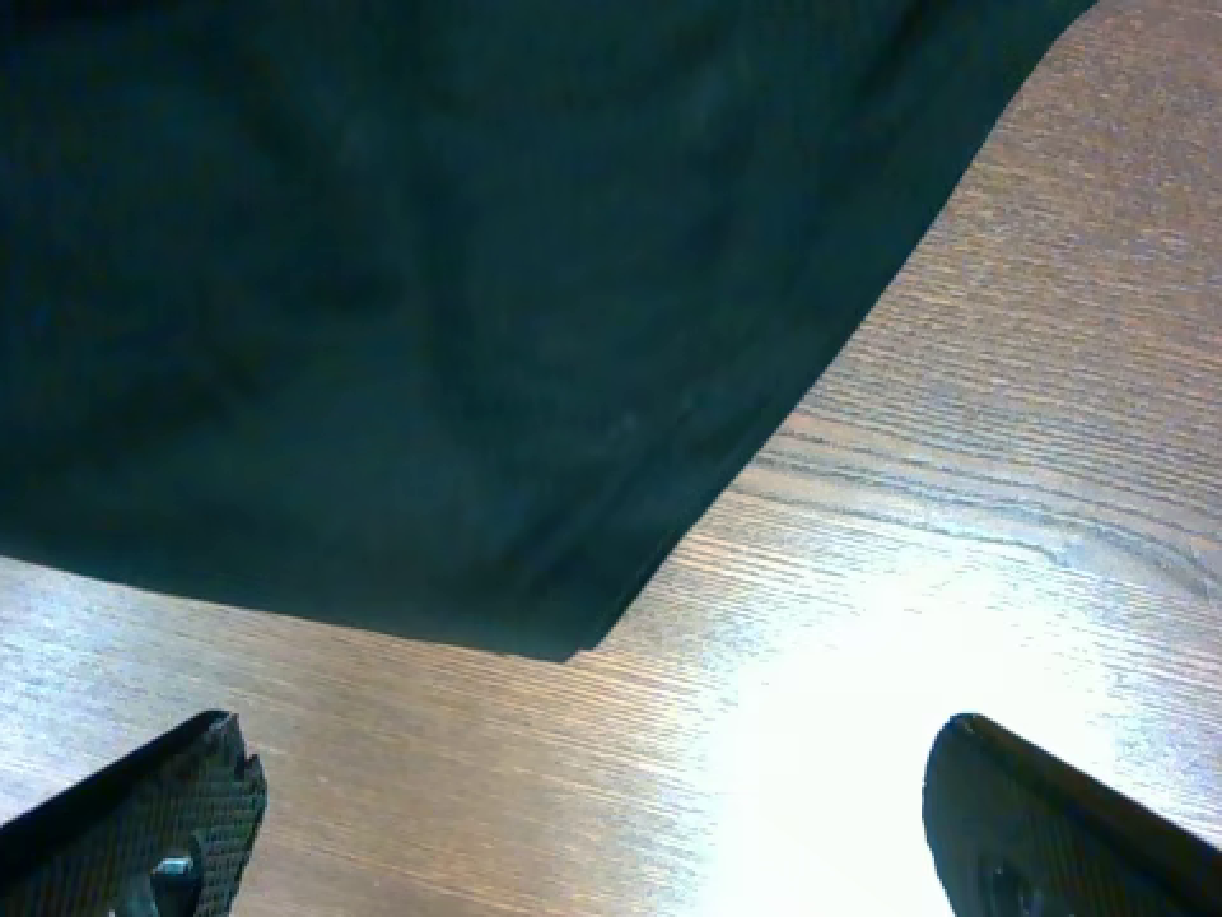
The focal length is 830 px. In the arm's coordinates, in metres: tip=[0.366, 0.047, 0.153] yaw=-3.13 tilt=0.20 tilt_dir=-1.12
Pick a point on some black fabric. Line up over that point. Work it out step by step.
Black fabric: pixel (322, 304)
Going straight down, the gripper lands at: (634, 451)
Gap right in the image ≈ -0.091 m
Gap up in the image ≈ 0.041 m
Image right, in the arm's axes = (cos(yaw), sin(yaw)) = (cos(-3.13), sin(-3.13)) = (-1.000, -0.012)
Image up, in the arm's axes = (-sin(yaw), cos(yaw)) = (0.012, -1.000)
Move = gap right × image right + gap up × image up = -0.091 × (-1.000, -0.012) + 0.041 × (0.012, -1.000) = (0.091, -0.040) m
Target = tip + move = (0.366, 0.047) + (0.091, -0.040) = (0.457, 0.007) m
Distance to move = √(0.091² + (-0.040)²) = 0.099 m
Lined up before the move (within 0.02 m)? 0.099 ≥ 0.02, so no
